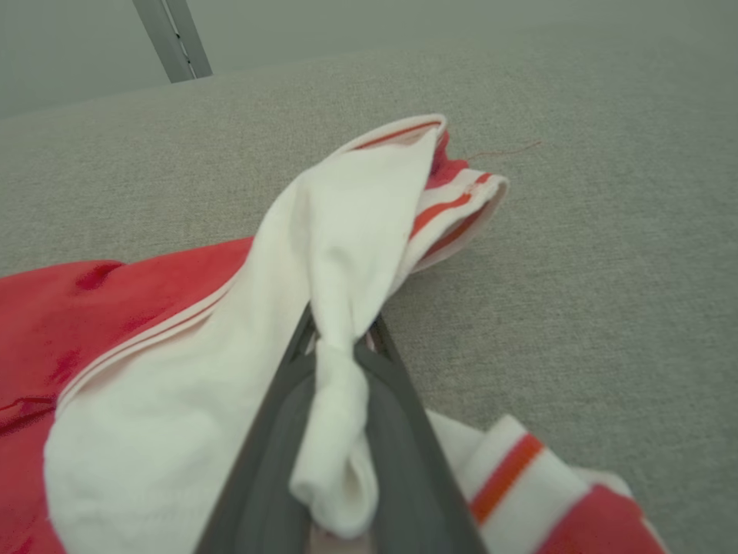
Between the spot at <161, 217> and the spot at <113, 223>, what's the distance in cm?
About 2.8 centimetres.
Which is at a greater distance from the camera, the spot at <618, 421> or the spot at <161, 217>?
The spot at <161, 217>.
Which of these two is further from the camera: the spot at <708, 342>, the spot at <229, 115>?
The spot at <229, 115>.
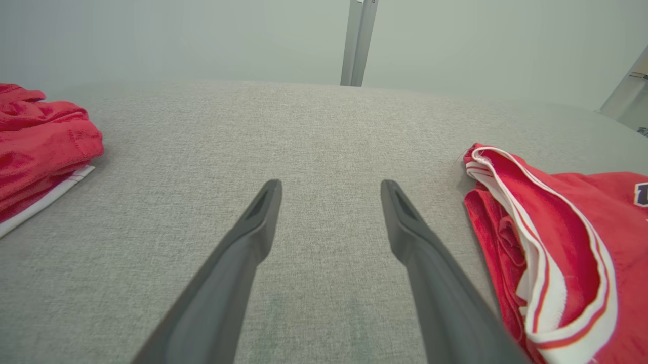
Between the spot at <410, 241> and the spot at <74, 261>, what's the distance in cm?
About 20.4 centimetres.
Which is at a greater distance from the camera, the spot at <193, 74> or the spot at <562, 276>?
The spot at <193, 74>.
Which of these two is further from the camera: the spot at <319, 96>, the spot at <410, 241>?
The spot at <319, 96>.
